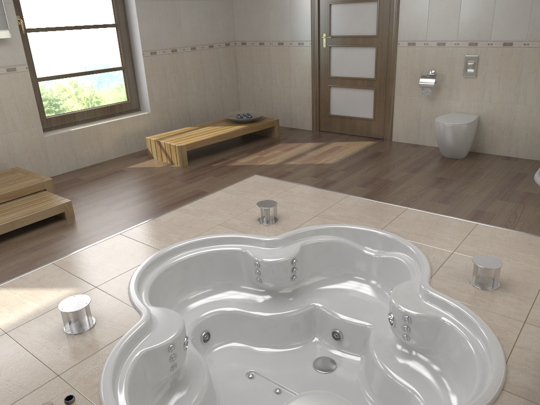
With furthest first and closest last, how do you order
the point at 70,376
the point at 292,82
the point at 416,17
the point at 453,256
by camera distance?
the point at 292,82 > the point at 416,17 > the point at 453,256 > the point at 70,376

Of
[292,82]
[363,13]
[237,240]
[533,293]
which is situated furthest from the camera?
[292,82]

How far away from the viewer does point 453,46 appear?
14.9ft

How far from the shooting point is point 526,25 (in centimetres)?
410

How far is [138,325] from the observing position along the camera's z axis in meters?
2.28

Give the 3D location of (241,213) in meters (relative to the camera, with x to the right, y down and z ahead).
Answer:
(-0.21, 0.08, 3.55)

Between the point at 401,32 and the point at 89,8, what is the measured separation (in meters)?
3.19

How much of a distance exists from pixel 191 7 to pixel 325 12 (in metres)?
1.58

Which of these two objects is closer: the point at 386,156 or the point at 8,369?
the point at 8,369

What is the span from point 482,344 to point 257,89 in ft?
15.6

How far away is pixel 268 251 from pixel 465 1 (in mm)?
3124

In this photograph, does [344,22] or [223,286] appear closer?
[223,286]

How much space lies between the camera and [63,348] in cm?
217

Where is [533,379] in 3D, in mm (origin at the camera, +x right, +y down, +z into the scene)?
(1049, 707, 1863)

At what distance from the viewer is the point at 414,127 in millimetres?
5044

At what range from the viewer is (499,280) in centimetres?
253

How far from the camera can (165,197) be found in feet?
12.9

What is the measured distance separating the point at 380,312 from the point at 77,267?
6.27 feet

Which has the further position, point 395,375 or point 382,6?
point 382,6

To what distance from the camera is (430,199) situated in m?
3.64

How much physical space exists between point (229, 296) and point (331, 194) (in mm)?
1227

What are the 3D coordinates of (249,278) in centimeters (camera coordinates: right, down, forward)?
(-14, 51, 316)

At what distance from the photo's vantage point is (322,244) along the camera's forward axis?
3201 mm
